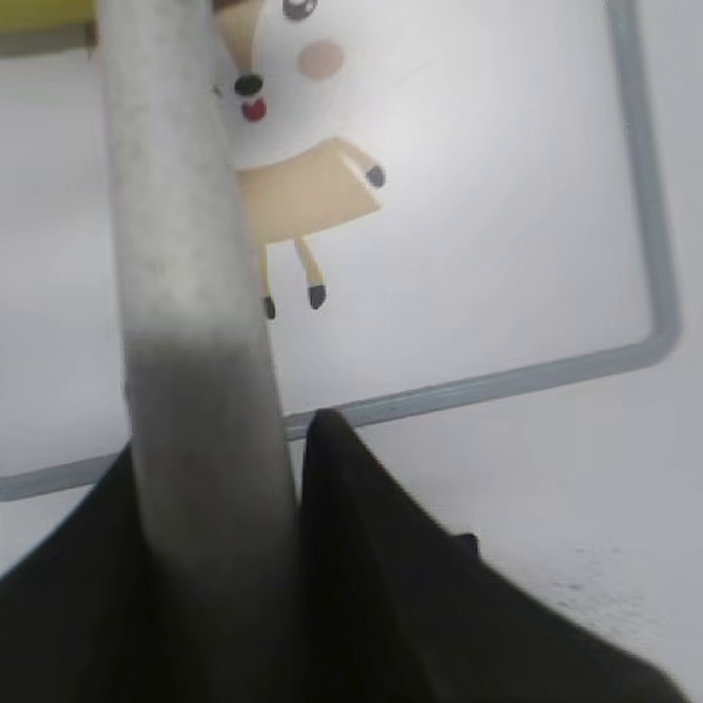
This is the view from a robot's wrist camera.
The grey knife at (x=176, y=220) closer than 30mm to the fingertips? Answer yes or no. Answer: no
